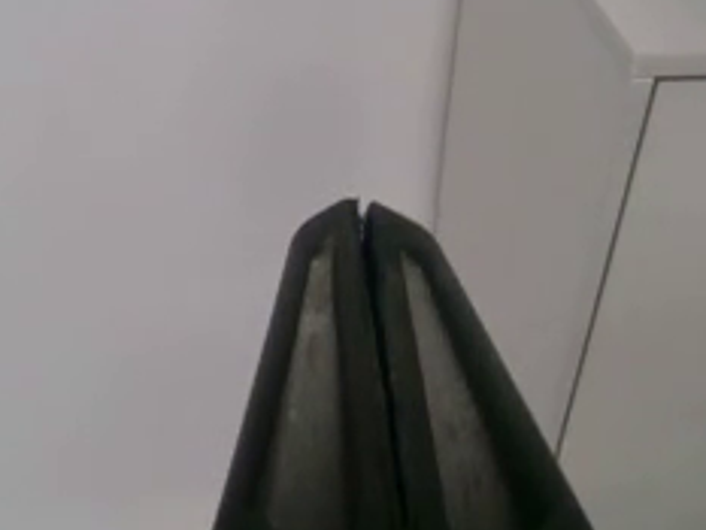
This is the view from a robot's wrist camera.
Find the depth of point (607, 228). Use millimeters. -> 385 millimeters
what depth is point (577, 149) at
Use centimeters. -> 40.7 centimeters
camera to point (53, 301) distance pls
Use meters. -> 0.717 meters
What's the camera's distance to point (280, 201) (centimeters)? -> 68.5 centimeters
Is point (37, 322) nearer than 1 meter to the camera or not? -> yes
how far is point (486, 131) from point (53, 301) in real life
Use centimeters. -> 35.3 centimeters
